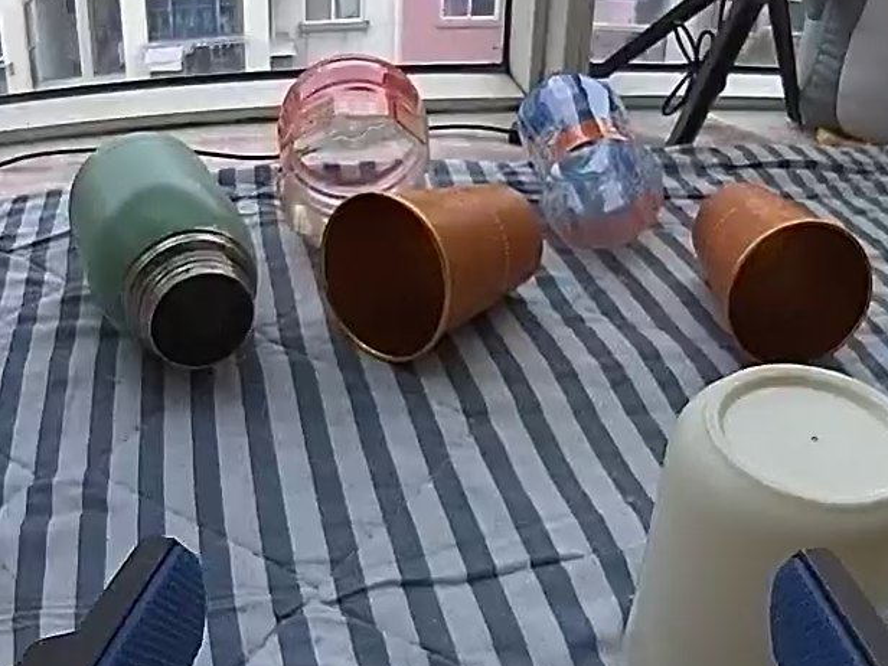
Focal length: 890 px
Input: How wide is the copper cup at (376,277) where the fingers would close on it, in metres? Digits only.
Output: 0.068
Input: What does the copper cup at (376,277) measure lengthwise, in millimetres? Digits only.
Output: 97
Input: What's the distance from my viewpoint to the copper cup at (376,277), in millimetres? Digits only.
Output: 401
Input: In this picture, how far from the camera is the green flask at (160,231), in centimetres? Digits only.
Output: 35.1
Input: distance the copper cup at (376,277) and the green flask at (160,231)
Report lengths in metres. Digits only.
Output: 0.101
